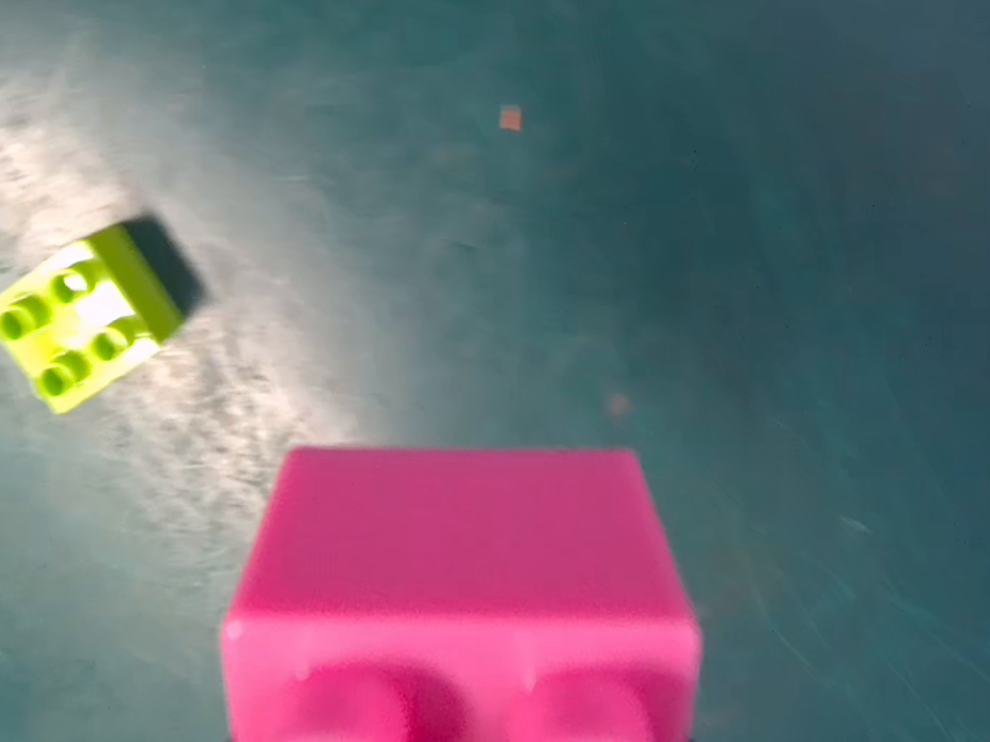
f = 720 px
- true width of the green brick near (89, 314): 4.0 centimeters
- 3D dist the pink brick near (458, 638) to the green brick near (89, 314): 15.4 centimeters
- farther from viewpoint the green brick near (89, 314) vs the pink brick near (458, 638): The green brick
